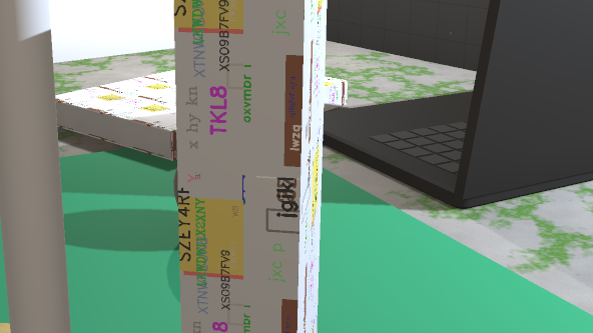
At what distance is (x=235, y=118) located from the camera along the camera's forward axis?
0.236m

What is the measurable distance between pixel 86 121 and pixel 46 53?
1.378ft

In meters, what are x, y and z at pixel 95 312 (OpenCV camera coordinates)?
(-0.092, 0.067, 0.369)

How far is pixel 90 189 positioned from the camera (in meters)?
0.520

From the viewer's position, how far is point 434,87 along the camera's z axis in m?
0.830

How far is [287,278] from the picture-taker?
0.823ft

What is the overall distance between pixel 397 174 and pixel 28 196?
35.3 centimetres

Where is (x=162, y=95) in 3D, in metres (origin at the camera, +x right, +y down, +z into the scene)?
(-0.113, -0.060, 0.673)

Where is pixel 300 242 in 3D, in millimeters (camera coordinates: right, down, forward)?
(1, 23, 249)

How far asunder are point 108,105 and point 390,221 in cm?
27.1

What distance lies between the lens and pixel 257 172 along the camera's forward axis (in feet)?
0.791

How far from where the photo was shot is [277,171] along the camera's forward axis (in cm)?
24.0

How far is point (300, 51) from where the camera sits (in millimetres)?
228

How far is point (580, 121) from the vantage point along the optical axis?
530 mm

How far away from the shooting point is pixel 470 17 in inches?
35.46
